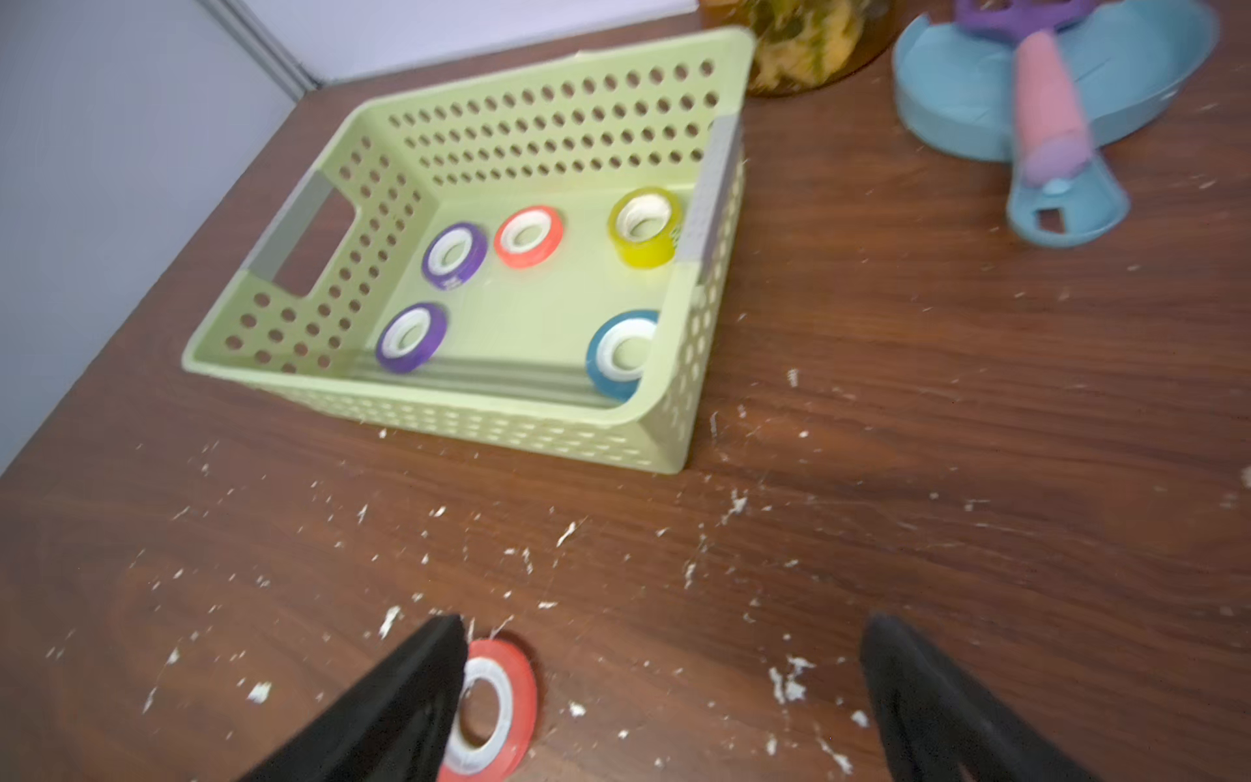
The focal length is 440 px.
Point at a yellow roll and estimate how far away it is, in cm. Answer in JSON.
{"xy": [649, 207], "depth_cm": 29.6}
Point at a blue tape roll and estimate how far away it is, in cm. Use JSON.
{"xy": [614, 381], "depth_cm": 25.5}
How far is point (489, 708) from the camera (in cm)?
20.5
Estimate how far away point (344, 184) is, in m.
0.33
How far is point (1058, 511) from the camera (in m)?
0.17
